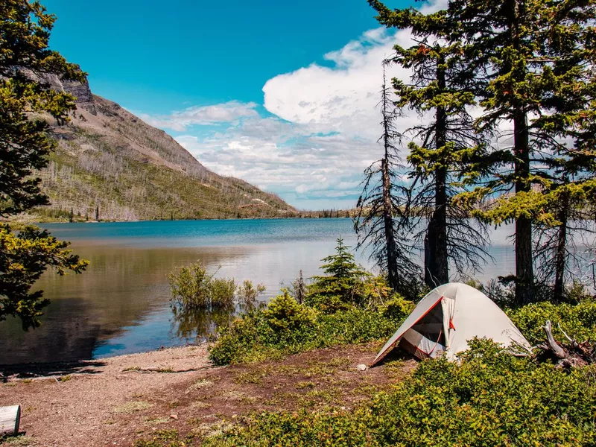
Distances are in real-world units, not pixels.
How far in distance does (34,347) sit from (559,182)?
17993 mm

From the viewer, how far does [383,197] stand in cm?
1622

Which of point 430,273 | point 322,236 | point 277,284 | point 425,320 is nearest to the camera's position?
point 425,320

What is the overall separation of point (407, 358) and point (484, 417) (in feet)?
15.9

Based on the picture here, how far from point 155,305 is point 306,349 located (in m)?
13.7

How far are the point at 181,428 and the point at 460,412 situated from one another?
13.7 feet

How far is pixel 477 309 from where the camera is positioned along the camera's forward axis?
29.8 ft

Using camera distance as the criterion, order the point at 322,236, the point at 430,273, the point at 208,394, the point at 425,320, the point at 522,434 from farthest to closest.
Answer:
the point at 322,236 → the point at 430,273 → the point at 425,320 → the point at 208,394 → the point at 522,434

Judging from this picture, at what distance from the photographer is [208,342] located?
15.3m

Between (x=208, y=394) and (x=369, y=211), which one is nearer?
(x=208, y=394)

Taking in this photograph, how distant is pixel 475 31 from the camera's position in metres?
12.1

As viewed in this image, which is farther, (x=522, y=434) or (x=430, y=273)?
(x=430, y=273)

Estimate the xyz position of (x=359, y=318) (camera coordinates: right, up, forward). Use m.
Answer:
(1.87, -2.88, 12.41)

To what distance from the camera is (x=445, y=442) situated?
15.0 ft

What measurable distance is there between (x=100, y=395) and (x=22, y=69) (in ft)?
31.9

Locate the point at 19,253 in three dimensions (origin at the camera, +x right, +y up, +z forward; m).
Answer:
(-6.10, -0.66, 8.95)

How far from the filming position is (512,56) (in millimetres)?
9953

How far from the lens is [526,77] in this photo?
10141mm

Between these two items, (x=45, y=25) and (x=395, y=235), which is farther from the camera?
(x=395, y=235)

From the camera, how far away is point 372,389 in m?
7.56

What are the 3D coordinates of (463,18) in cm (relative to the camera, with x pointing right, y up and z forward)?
(495, 611, 1221)

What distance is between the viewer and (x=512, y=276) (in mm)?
11609

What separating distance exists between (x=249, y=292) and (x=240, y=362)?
11.4 m
